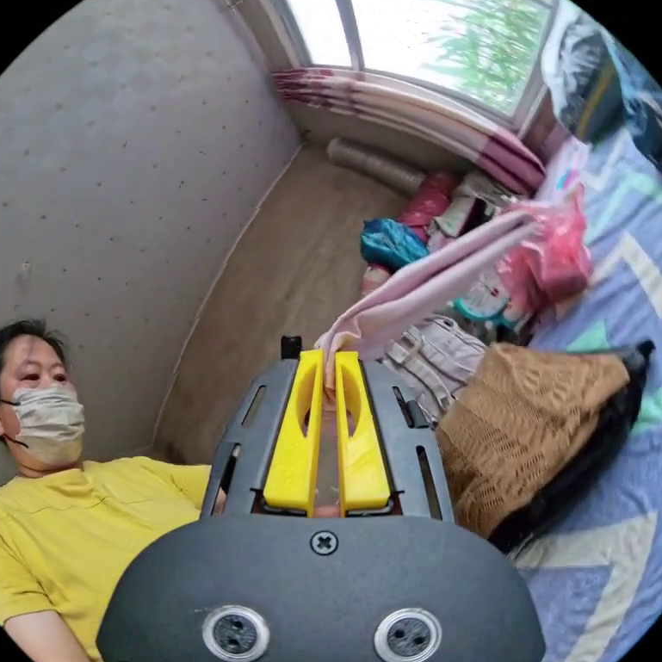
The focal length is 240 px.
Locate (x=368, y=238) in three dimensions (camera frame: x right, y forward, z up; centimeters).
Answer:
(22.6, 142.8, 56.2)

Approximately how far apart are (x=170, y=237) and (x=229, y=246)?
2.142 feet

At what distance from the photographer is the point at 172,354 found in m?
2.065

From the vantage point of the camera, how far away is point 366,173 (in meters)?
1.865

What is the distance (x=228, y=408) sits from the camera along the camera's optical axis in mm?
1999

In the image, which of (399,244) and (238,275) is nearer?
(399,244)

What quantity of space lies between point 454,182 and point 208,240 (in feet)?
6.443

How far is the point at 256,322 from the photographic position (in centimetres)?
202.1

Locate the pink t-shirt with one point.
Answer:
(430, 281)

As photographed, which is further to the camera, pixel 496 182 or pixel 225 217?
pixel 225 217

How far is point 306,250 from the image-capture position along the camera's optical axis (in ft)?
6.521

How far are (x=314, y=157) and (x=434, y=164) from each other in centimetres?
116.6

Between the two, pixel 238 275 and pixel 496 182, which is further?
pixel 238 275

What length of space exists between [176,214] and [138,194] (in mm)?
352

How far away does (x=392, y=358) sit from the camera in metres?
0.933

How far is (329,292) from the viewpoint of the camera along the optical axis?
6.268 ft

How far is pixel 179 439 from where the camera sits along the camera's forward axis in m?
2.112

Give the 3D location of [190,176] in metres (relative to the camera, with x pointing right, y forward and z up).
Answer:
(-0.961, 1.356, 1.106)
